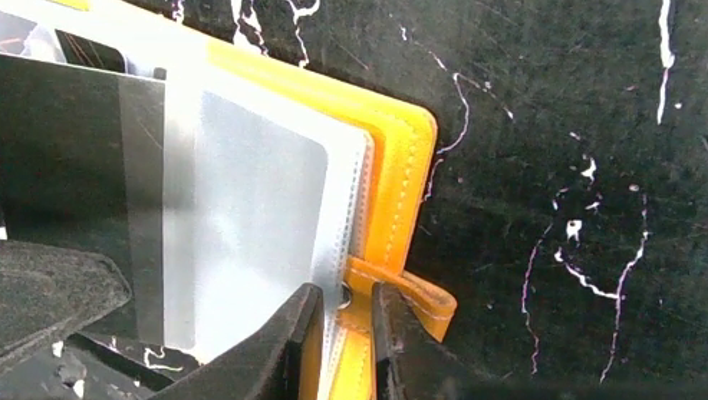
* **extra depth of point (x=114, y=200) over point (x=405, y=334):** 6.0 cm
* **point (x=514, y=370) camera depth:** 14.8 cm
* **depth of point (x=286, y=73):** 14.0 cm
